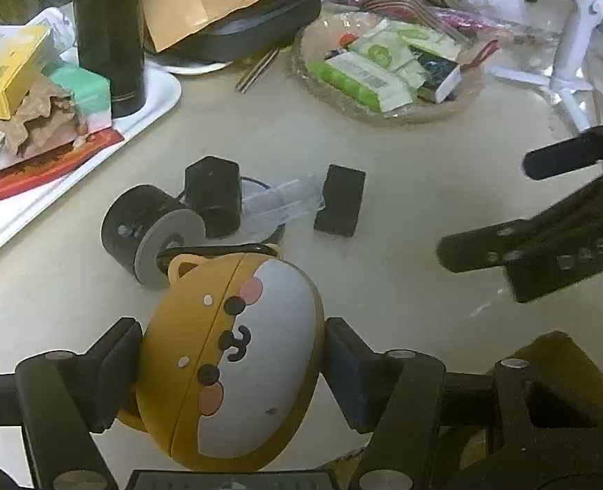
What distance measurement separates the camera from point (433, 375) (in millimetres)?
99

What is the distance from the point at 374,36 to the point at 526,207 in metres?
0.26

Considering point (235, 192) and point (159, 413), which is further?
point (235, 192)

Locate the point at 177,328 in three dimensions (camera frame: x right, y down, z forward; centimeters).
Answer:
(-3.2, 2.2, 13.2)

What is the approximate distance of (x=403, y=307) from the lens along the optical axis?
1.163 ft

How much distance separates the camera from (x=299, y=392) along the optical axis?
131 mm

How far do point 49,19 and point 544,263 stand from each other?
44.8cm

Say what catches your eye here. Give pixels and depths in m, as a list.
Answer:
- round dog-faced case (228, 360): 0.127 m
- desk (410, 304): 0.358 m

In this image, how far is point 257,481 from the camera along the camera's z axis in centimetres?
6.6

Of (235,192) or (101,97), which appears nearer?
(235,192)

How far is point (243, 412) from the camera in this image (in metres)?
0.12

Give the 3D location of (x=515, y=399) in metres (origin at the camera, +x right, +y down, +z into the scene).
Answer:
(0.038, 0.027, 0.083)

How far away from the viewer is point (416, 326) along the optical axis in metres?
0.34

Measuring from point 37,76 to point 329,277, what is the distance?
0.917ft

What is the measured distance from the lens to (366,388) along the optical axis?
108 millimetres

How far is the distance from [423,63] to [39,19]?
0.40m

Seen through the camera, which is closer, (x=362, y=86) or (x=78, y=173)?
(x=78, y=173)

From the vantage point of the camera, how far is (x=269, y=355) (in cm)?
13.0
